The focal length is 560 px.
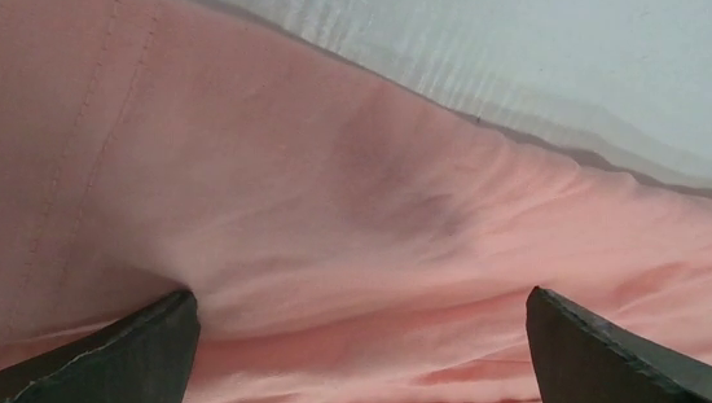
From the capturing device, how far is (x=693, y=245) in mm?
243

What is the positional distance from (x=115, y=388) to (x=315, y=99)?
7.6 cm

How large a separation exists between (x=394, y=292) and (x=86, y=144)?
0.101m

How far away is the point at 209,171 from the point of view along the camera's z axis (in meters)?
0.131

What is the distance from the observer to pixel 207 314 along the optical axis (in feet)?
0.498

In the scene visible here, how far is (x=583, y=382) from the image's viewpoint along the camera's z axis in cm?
10.7

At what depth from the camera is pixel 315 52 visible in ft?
0.428

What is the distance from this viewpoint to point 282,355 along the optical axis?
0.557ft

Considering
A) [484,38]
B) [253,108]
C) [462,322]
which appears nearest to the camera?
[253,108]

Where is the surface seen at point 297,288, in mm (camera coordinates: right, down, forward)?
(-17, 25, 162)

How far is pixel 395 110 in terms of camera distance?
0.148m

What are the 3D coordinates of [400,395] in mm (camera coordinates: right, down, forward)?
(17, 75, 212)

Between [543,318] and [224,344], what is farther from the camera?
[224,344]

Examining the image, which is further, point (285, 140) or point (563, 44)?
point (563, 44)

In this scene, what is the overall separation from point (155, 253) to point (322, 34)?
0.213 ft

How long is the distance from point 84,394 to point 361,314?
0.101 m

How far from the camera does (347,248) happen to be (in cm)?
16.3

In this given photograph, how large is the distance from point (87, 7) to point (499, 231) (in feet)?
0.437

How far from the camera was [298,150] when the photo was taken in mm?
140

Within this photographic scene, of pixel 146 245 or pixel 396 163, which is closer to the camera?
pixel 146 245

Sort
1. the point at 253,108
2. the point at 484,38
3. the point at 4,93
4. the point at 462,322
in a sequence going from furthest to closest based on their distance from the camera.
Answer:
the point at 462,322 → the point at 484,38 → the point at 253,108 → the point at 4,93

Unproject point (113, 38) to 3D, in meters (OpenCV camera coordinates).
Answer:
(-0.047, -0.031, 0.111)

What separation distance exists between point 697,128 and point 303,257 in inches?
6.35
